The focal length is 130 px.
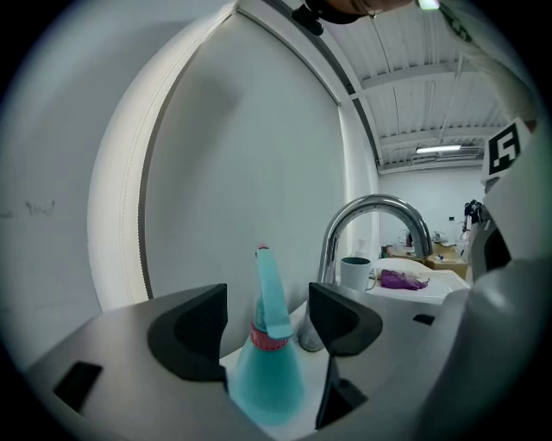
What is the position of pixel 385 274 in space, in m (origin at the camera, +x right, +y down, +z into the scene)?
(0.427, 0.210, 0.397)

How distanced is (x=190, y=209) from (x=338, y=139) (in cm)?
135.6

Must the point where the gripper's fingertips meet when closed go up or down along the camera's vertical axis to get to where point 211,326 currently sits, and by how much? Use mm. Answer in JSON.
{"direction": "down", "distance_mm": 21}

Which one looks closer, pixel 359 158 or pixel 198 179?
pixel 198 179

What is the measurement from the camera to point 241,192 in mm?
342

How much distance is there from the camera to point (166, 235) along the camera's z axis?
21.6cm

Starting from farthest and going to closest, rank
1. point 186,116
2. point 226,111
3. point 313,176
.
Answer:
point 313,176, point 226,111, point 186,116

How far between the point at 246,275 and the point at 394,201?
1.175 ft

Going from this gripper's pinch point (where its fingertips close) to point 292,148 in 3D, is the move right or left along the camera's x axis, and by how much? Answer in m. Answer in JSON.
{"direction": "right", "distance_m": 0.063}

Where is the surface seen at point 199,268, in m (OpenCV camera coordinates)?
(-0.172, 0.108, 0.259)

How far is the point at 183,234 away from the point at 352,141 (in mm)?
1723

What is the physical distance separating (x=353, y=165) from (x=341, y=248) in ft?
2.976

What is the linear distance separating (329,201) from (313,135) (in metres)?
0.401

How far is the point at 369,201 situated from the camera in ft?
0.449

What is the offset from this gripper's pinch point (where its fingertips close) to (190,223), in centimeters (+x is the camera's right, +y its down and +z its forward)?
(-19.2, -4.7, 14.0)

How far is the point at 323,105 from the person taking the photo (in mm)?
885

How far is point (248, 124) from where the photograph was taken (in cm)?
35.7

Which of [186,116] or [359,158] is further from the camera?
[359,158]

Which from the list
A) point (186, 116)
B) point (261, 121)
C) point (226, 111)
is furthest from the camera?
point (261, 121)

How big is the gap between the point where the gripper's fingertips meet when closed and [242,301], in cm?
29.7

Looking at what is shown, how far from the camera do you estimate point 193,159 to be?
9.92 inches

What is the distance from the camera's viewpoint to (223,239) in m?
0.303

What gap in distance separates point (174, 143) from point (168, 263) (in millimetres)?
258

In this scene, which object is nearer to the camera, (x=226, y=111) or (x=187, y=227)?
(x=187, y=227)

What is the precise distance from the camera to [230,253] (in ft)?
1.031

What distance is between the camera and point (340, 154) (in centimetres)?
104.0

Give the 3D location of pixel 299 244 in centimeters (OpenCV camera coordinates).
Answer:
(9.5, 9.6, 51.6)
